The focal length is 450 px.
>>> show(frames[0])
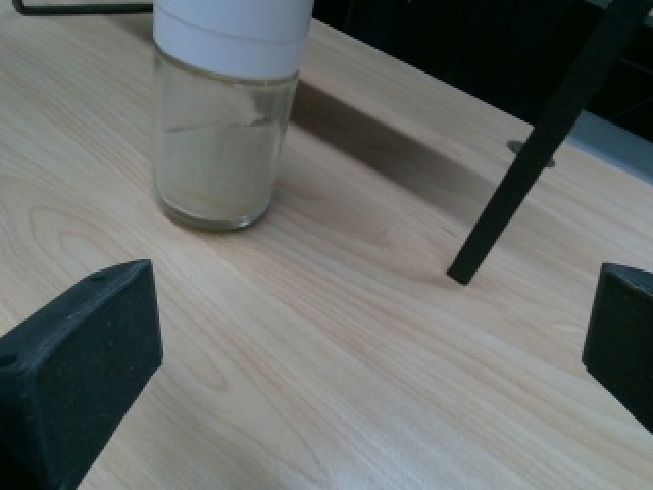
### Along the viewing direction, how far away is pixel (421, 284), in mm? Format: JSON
{"answer_mm": 168}

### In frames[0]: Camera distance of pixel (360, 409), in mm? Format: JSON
{"answer_mm": 122}

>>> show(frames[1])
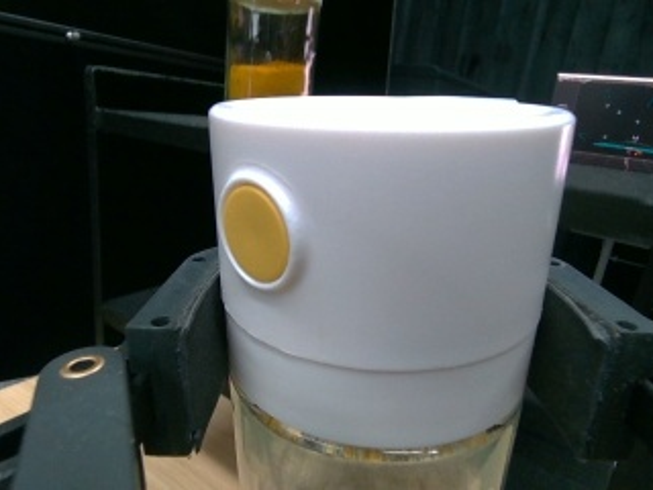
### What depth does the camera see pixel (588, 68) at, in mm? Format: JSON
{"answer_mm": 2009}

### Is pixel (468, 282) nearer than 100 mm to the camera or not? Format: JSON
{"answer": true}

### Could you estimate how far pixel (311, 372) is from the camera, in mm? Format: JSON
{"answer_mm": 66}

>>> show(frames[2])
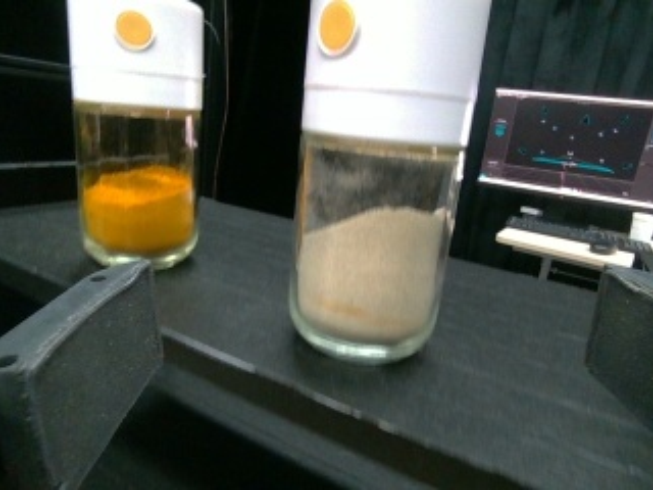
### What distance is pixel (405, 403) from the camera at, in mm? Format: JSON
{"answer_mm": 147}

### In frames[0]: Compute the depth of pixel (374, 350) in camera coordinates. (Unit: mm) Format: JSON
{"answer_mm": 139}

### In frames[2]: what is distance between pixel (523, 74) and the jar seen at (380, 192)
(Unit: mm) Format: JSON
{"answer_mm": 2032}

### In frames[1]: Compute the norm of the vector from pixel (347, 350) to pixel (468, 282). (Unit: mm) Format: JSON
{"answer_mm": 19}

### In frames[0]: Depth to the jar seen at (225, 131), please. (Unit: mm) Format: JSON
{"answer_mm": 134}

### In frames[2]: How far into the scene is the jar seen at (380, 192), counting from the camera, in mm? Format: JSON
{"answer_mm": 146}

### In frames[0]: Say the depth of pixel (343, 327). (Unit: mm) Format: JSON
{"answer_mm": 143}

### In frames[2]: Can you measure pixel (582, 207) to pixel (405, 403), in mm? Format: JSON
{"answer_mm": 1774}

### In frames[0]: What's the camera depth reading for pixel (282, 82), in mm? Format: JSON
{"answer_mm": 132}

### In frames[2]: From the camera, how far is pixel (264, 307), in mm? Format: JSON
{"answer_mm": 207}

